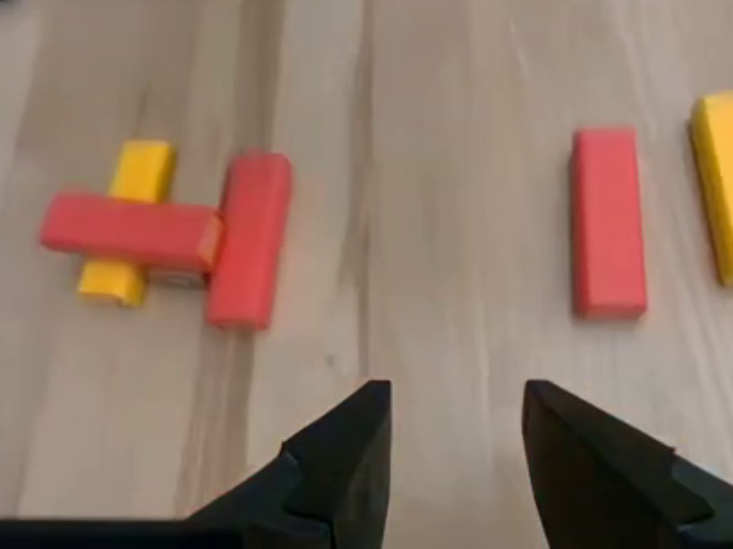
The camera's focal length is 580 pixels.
In this photo, is the gripper on the left or the right side of the lone red bar?
A. left
B. right
A
Does a forward move of 10 inches take the gripper's fingertips past the lone red bar?
A. No
B. Yes
B
